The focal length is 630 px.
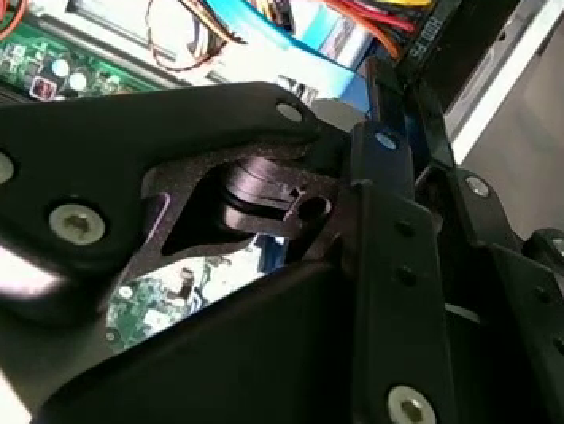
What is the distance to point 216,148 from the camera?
98mm

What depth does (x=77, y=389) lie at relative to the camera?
0.217ft

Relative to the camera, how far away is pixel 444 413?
0.07 metres

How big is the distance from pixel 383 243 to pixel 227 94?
0.04 metres

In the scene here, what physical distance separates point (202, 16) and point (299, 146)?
134mm

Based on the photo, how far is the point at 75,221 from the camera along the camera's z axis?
75 millimetres

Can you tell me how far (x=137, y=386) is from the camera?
0.222 ft

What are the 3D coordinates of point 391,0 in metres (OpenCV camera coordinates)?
(0.026, -0.050, 0.143)

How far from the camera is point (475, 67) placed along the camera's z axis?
156mm

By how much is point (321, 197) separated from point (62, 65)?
0.22 meters

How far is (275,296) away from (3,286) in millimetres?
32

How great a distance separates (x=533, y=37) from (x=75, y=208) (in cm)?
12.2

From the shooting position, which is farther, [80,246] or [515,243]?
[515,243]

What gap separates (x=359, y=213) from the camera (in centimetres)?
9.5

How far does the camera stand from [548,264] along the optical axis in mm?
113

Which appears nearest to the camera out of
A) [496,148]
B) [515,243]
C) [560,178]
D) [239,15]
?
[515,243]

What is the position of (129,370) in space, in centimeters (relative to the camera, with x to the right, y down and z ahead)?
(-1.6, 1.6, 6.9)

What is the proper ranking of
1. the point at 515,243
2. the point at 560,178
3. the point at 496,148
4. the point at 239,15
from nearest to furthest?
1. the point at 515,243
2. the point at 239,15
3. the point at 560,178
4. the point at 496,148

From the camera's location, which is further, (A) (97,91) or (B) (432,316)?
(A) (97,91)

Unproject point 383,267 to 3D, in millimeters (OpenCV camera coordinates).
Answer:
(14, 7, 84)

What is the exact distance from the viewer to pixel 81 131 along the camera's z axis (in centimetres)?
8.7

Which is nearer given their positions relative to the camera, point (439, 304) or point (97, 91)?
point (439, 304)
